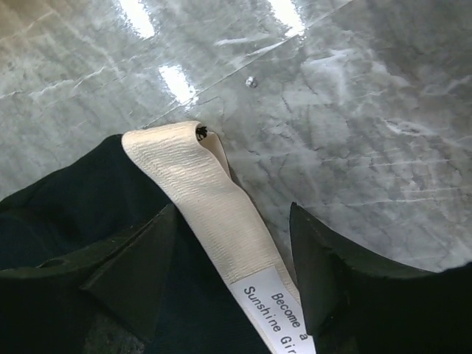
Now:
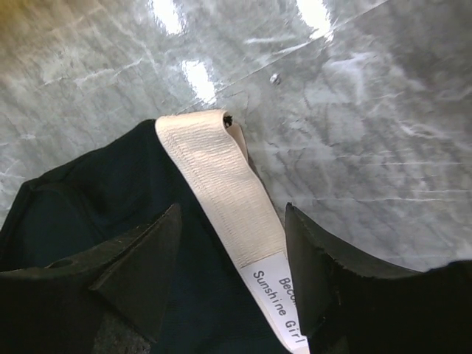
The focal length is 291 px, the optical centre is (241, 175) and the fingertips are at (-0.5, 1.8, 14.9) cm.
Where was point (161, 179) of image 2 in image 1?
[134, 198]
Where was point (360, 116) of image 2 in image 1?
[344, 117]
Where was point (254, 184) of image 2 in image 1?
[238, 195]
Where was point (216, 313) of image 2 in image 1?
[205, 333]
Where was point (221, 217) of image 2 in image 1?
[207, 230]
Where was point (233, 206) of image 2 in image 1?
[218, 219]
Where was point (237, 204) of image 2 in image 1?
[222, 217]
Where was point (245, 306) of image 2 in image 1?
[236, 324]
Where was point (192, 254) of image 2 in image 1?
[174, 274]
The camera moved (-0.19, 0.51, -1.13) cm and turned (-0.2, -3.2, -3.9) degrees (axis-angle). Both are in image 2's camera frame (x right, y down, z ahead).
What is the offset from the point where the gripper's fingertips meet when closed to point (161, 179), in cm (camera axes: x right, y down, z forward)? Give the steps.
Match in image 1: (134, 198)
Lens distortion: small
Corrected for the turn = (134, 198) rotated by (0.2, 3.2, 3.9) degrees = (151, 190)
Parallax in y = 190 - 179 = 11 px
Pixels from centre = 190 - 175 = 15 px
Depth = (focal length * move down - pixels from centre * move ahead) / parallax = (291 * 0.51 - 15 * (-1.13)) / 11 = (148.41 - (-16.95)) / 11 = 165.36 / 11 = 15.0 cm
Right of the camera = (x - centre x) * depth / focal length = (161 - 241) * 15.0 / 291 = -4.1 cm
Down from the camera = (y - centre y) * depth / focal length = (179 - 175) * 15.0 / 291 = 0.2 cm
Offset = (right, down, depth) - fingertips = (-4.1, 0.2, 15.0) - (-0.5, 1.8, 14.9) = (-3.6, -1.6, 0.1) cm
Is that point where the fingertips would close? maybe
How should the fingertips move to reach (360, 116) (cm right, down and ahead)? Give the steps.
Match in image 1: (344, 117)
Lens distortion: small
Corrected for the turn = (344, 117) rotated by (0.2, 3.2, 3.9) degrees = (367, 123)
Parallax in x = 367 - 360 = 7 px, too small to triangulate
Depth by eye: about 14.2 cm
Right of the camera = (x - centre x) * depth / focal length = (360 - 241) * 14.2 / 291 = 5.8 cm
Down from the camera = (y - centre y) * depth / focal length = (116 - 175) * 14.2 / 291 = -2.9 cm
Offset = (right, down, depth) - fingertips = (5.8, -2.9, 14.2) - (-0.5, 1.8, 14.9) = (6.3, -4.7, -0.7) cm
Is that point where the fingertips would close? no
